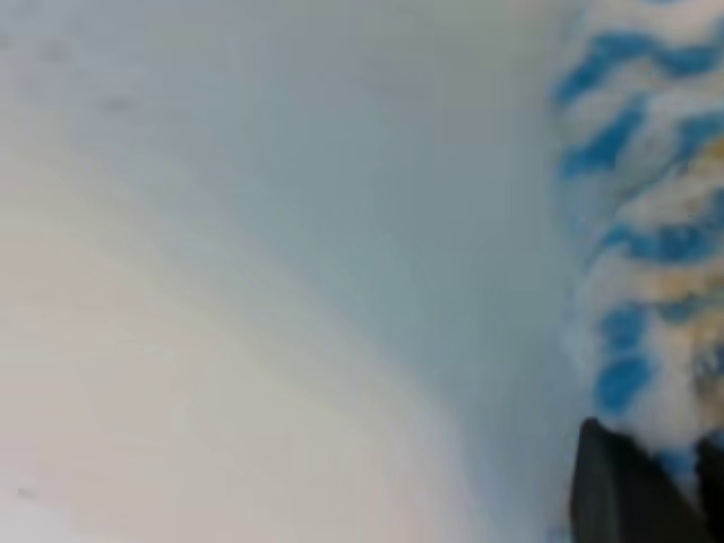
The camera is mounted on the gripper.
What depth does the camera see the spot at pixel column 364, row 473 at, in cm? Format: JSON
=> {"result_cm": 15.0}
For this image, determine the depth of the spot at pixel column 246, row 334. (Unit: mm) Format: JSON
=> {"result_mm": 148}
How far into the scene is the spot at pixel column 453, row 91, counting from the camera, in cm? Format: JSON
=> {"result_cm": 13.7}
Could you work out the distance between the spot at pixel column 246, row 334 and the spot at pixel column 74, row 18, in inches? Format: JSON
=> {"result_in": 2.9}
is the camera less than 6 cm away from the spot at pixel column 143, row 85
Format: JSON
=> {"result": false}
